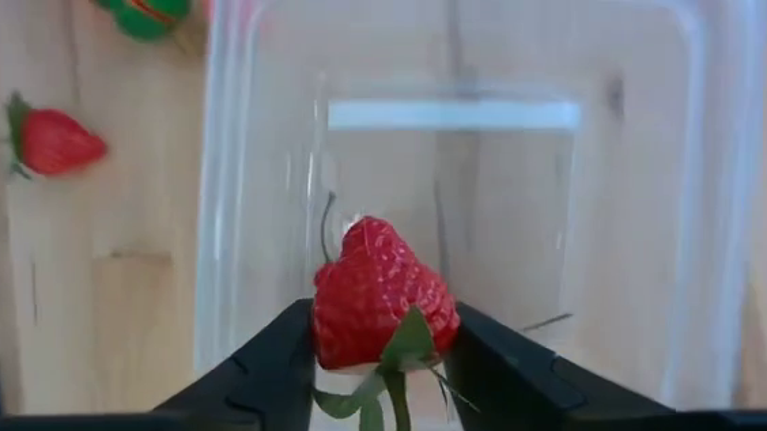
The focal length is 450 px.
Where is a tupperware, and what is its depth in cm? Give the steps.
Pixel: (532, 127)
Edge pixels: (203, 175), (747, 205)
Apparent size = sqrt((747 - 203)^2 + (205 - 175)^2) = 545 px
Physical size ≈ 25.6 cm
Distance from the camera = focal length * physical size / apparent size = 450 * 25.6 / 545 = 21.1 cm
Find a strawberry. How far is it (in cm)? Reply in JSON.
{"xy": [378, 280], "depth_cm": 9.6}
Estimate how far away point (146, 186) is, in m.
0.23
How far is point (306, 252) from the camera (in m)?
0.22
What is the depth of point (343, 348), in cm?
9.3
